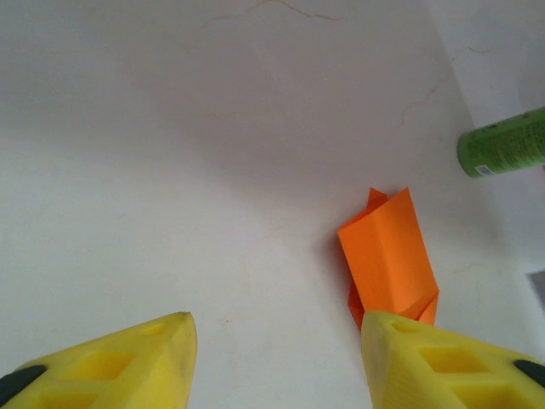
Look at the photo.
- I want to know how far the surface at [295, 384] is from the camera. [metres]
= 0.228
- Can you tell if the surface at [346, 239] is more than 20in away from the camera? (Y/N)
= N
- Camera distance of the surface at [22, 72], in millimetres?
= 181
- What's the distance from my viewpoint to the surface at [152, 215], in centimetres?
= 20.1
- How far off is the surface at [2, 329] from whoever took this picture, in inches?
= 6.4
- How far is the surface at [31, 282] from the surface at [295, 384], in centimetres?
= 17.3
